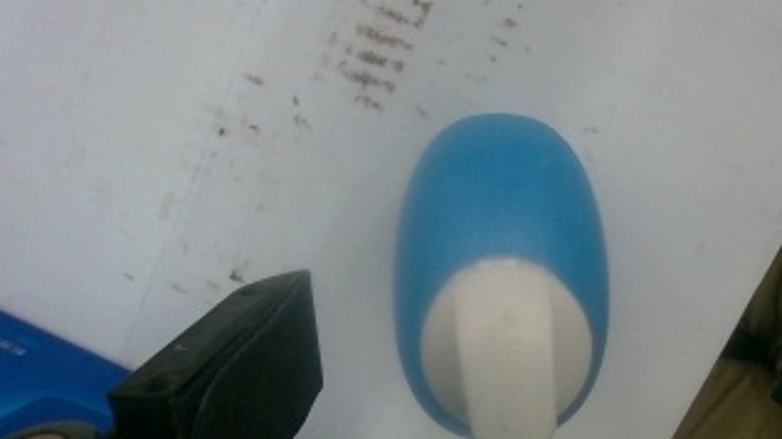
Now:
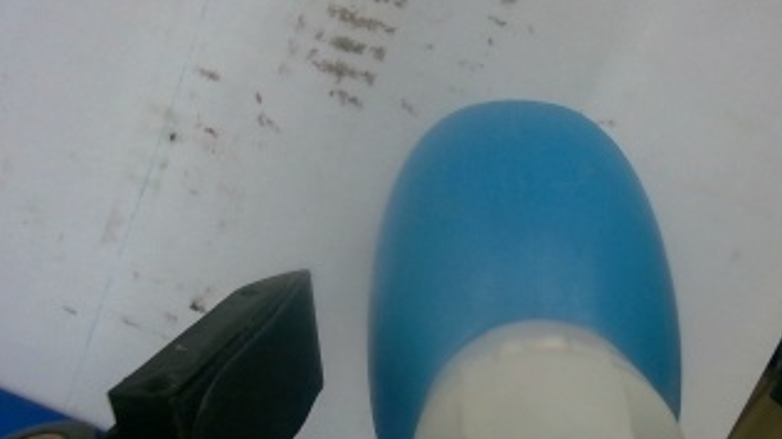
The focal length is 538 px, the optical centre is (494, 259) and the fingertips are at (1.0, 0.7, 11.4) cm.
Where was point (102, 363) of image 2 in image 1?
[153, 323]
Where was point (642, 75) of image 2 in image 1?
[622, 90]
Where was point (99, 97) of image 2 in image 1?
[162, 96]
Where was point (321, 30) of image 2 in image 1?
[350, 45]
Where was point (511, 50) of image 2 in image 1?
[511, 66]
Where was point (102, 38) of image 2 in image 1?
[167, 46]
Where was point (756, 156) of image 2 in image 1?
[718, 161]
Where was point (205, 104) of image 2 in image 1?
[251, 105]
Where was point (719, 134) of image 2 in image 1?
[686, 141]
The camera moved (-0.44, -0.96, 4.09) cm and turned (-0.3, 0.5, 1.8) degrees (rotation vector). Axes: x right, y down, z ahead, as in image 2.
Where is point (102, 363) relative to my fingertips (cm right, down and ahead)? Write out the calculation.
Same point in image 1: (153, 323)
Lens distortion: small
Corrected for the turn = (153, 323) rotated by (0.3, -0.5, -1.8) degrees = (149, 331)
Disparity in x = 149 - 102 = 47 px
Pixels from centre = 149 - 494 = -345 px
Depth = (focal length * move right - pixels from centre * move ahead) / disparity = (538 * (-0.44) - (-345) * 4.09) / 47 = (-236.72 - (-1411.05)) / 47 = 1174.33 / 47 = 25.0 cm
Right of the camera: about -18.5 cm
Down from the camera: about 4.9 cm
Offset = (right, down, depth) - fingertips = (-18.5, 4.9, 25.0) - (1.0, 0.7, 11.4) = (-19.5, 4.2, 13.6) cm
Would closing now pinch that exact spot? no
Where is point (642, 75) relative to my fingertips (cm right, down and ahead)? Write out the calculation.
Same point in image 1: (622, 90)
Lens distortion: small
Corrected for the turn = (622, 90) rotated by (0.3, -0.5, -1.8) degrees = (612, 83)
Disparity in x = 612 - 642 = -30 px
Pixels from centre = 612 - 494 = 118 px
Depth = (focal length * move right - pixels from centre * move ahead) / disparity = (538 * (-0.44) - 118 * 4.09) / (-30) = (-236.72 - 482.62) / (-30) = -719.34 / (-30) = 24.0 cm
Right of the camera = (x - centre x) * depth / focal length = (642 - 494) * 24.0 / 538 = 6.6 cm
Down from the camera = (y - centre y) * depth / focal length = (75 - 259) * 24.0 / 538 = -8.2 cm
Offset = (right, down, depth) - fingertips = (6.6, -8.2, 24.0) - (1.0, 0.7, 11.4) = (5.6, -8.9, 12.6) cm
Would closing now pinch that exact spot? no
